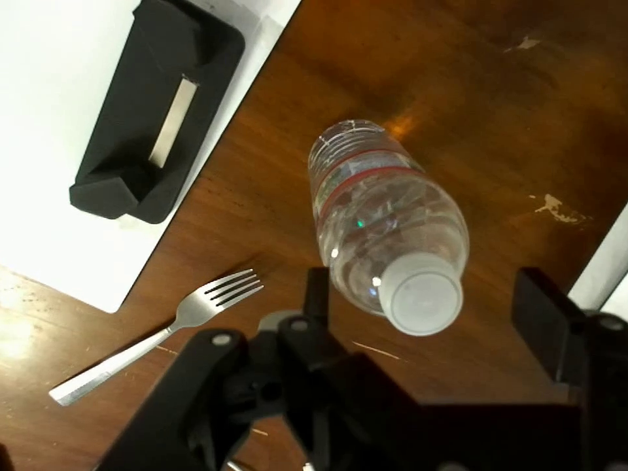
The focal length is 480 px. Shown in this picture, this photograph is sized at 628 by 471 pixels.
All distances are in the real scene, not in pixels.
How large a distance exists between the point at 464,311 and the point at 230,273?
0.193m

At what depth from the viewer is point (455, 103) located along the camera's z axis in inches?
12.82

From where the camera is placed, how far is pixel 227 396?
110 millimetres

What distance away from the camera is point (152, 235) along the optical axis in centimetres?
34.7

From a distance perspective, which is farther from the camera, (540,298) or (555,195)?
(555,195)

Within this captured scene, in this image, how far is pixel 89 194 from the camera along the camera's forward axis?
0.282 metres

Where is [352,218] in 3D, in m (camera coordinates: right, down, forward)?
(0.016, -0.007, 0.194)

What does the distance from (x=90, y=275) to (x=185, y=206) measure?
3.51 inches

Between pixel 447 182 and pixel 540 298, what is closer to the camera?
pixel 540 298

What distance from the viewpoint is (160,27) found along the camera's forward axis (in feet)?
0.823

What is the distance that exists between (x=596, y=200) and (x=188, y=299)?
1.059 feet

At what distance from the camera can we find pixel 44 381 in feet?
1.290

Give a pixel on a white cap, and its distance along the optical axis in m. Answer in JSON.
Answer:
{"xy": [425, 303], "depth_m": 0.162}

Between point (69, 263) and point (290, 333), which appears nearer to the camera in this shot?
point (290, 333)

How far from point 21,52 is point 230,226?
16.2 cm

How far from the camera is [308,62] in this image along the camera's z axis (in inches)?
12.17

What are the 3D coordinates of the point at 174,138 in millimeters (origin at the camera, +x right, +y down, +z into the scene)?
(-88, -61, 308)

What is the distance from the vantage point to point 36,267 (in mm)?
352
